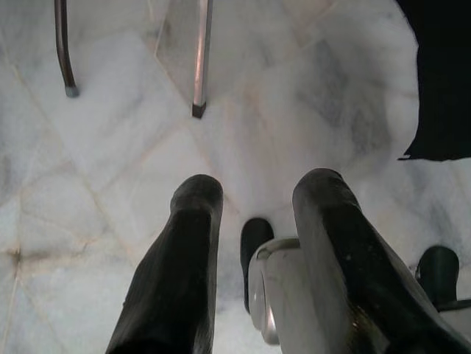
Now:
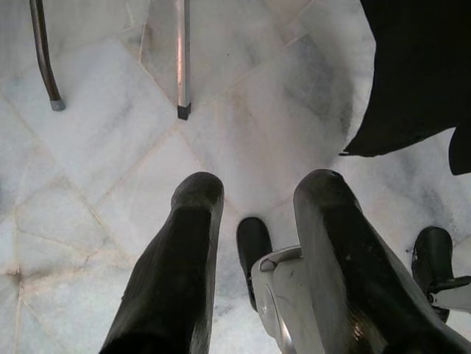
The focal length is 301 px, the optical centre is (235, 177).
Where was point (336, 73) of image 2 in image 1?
[351, 80]
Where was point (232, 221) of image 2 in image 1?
[234, 221]
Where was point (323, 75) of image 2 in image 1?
[337, 81]
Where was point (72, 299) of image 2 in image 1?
[67, 284]
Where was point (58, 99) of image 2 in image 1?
[73, 85]
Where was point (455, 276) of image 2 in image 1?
[458, 298]
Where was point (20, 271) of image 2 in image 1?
[20, 251]
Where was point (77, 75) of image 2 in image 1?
[93, 64]
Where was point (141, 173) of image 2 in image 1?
[146, 165]
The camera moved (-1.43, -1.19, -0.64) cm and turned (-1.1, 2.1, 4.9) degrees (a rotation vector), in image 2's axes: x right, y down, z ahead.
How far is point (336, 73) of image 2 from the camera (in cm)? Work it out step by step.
Same point in image 1: (351, 80)
Lens distortion: small
With the camera's turn undone = (351, 80) rotated by (1.1, -2.1, -4.9) degrees = (330, 66)
Parallax in y = 66 − 73 = -7 px, too small to triangulate
Estimated depth ≈ 63.0 cm
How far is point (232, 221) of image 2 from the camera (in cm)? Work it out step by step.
Same point in image 1: (234, 221)
Lens distortion: small
With the camera's turn undone = (234, 221) rotated by (1.1, -2.1, -4.9) degrees = (227, 216)
Parallax in x = 227 − 232 = -5 px, too small to triangulate
Estimated depth ≈ 61.7 cm
